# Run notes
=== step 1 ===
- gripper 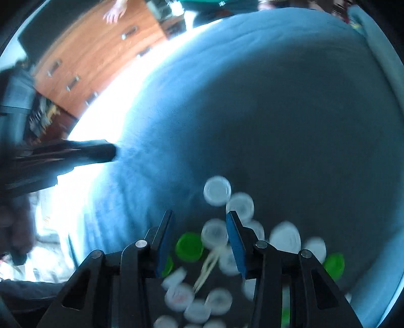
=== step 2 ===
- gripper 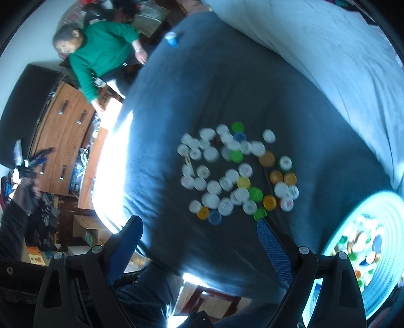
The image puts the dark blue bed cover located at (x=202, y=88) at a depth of 18.9 inches.
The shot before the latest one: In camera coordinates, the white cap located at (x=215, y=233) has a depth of 6.1 inches.
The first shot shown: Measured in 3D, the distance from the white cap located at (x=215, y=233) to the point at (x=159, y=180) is 3.8 inches.
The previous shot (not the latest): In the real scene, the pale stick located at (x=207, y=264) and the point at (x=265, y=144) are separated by 5.9 inches, point to point.
